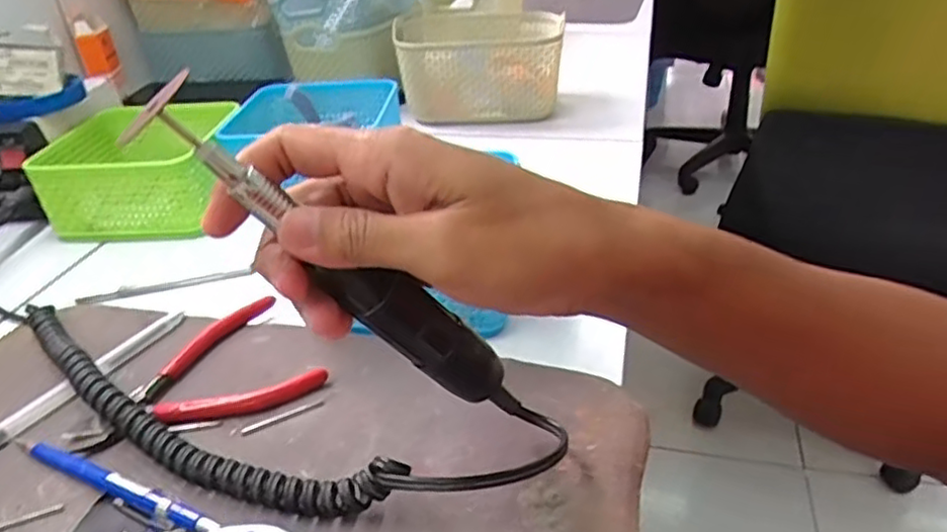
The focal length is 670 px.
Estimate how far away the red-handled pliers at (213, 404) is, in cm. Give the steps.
Opposite edges: (69, 443), (328, 373)
Real size across the line of sight ≈ 14.0 cm
Size in pixels = √((328 - 69)² + (443 - 373)²) = 268 px
Depth = focal length × real size / size in pixels = 670 × 14.0 / 268 = 35.0 cm
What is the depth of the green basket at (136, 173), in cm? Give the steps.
Opposite edges: (23, 169), (238, 105)
Real size across the line of sight ≈ 18.3 cm
Size in pixels = √((238 - 23)² + (169 - 105)²) = 224 px
Depth = focal length × real size / size in pixels = 670 × 18.3 / 224 = 54.7 cm
